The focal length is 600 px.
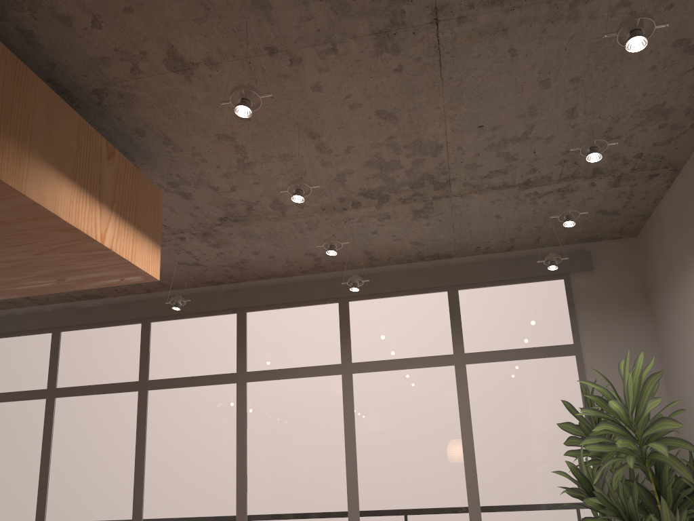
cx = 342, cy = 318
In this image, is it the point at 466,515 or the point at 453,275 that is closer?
the point at 466,515

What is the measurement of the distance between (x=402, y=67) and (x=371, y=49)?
21 cm

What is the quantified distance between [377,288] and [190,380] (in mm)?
2011

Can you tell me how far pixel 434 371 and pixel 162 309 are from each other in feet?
9.08

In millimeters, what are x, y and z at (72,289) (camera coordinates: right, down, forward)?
(-1623, -176, 3598)

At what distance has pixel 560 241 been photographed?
5.27 m

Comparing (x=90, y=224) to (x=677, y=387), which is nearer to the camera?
(x=90, y=224)

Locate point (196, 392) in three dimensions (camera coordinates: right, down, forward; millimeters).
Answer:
(-1404, 707, 5733)

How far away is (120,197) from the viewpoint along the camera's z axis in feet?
10.5

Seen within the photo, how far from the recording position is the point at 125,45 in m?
2.75

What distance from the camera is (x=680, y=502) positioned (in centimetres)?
397

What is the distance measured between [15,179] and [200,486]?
12.2 feet

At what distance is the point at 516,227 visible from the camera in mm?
4941

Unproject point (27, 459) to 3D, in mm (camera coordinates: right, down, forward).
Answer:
(-3122, 1394, 5924)

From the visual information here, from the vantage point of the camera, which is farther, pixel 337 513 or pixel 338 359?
pixel 338 359

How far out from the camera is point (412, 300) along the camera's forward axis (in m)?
5.52

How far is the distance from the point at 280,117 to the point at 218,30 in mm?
703

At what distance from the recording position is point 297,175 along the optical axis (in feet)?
13.0

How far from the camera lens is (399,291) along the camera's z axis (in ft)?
18.3

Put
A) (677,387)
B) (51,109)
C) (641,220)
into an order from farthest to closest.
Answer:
(641,220) → (677,387) → (51,109)

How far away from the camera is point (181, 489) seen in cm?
552

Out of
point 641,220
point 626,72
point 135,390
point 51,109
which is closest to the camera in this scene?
point 51,109

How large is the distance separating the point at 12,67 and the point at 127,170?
2.85ft
